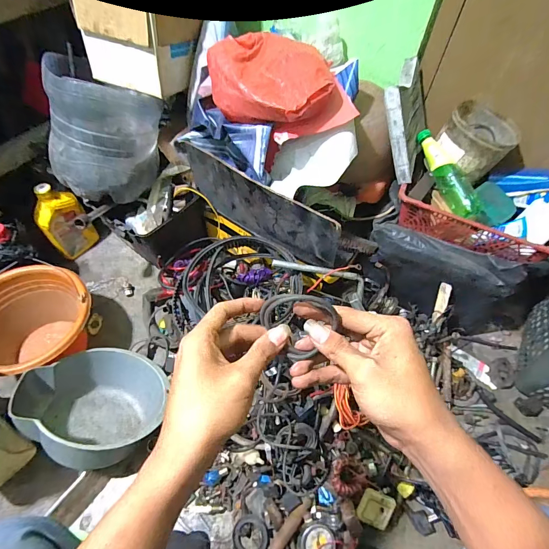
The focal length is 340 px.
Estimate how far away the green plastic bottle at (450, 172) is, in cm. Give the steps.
Endpoints: (421, 130), (478, 222)
True span ≈ 23.6 cm
Span in the image = √((478 - 421)² + (222 - 130)²) = 108 px
Depth = focal length · true span / span in the image = 340 · 23.6 / 108 = 74.3 cm
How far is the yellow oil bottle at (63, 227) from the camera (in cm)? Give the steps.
Endpoints: (38, 184), (86, 252)
True span ≈ 22.6 cm
Span in the image = √((86 - 38)² + (252 - 184)²) = 83 px
Depth = focal length · true span / span in the image = 340 · 22.6 / 83 = 92.6 cm
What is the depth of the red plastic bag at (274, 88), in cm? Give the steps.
Endpoints: (212, 97), (350, 98)
True span ≈ 26.8 cm
Span in the image = √((350 - 212)² + (98 - 97)²) = 138 px
Depth = focal length · true span / span in the image = 340 · 26.8 / 138 = 66.0 cm
